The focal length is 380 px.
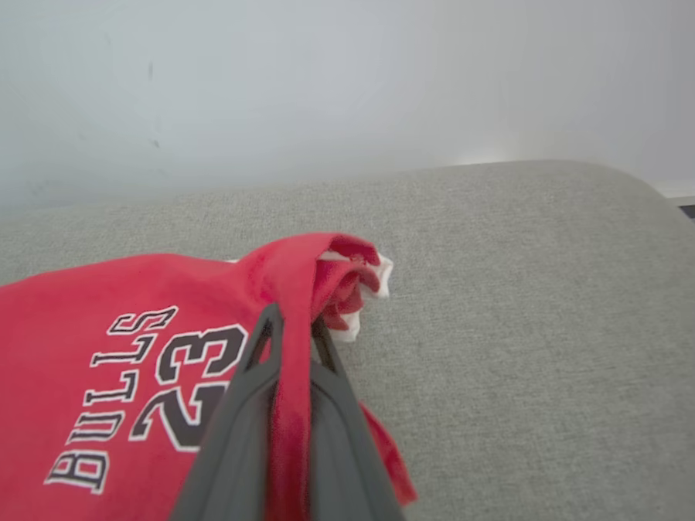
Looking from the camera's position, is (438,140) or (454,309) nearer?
(454,309)

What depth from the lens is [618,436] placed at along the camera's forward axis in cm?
16.9

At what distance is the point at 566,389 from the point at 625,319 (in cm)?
5.8

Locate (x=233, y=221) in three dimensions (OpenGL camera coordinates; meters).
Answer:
(-0.080, 0.028, -0.263)

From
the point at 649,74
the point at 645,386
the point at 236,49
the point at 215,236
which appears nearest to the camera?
the point at 645,386

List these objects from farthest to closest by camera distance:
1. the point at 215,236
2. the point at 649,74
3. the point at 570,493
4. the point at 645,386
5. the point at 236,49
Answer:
1. the point at 649,74
2. the point at 236,49
3. the point at 215,236
4. the point at 645,386
5. the point at 570,493

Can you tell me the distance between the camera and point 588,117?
1.692 ft

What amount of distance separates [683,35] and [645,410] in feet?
1.55

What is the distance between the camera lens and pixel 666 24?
445 millimetres

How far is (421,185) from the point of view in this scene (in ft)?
0.94

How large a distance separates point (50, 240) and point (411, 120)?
403 mm

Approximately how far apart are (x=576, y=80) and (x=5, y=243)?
1.958 ft

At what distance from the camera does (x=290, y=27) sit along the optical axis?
39.8 cm

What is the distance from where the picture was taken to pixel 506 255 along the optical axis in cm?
23.7

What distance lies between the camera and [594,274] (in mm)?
229

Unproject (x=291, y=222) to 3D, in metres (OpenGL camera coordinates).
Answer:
(-0.039, 0.026, -0.260)

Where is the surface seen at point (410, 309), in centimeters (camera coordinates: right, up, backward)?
(3.3, -2.6, -20.9)

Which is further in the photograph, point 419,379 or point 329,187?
point 329,187

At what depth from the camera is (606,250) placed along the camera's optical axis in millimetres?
242

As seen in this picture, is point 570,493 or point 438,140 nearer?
point 570,493

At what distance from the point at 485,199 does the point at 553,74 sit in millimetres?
296

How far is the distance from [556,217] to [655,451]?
0.14 meters

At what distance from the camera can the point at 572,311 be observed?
0.695 feet
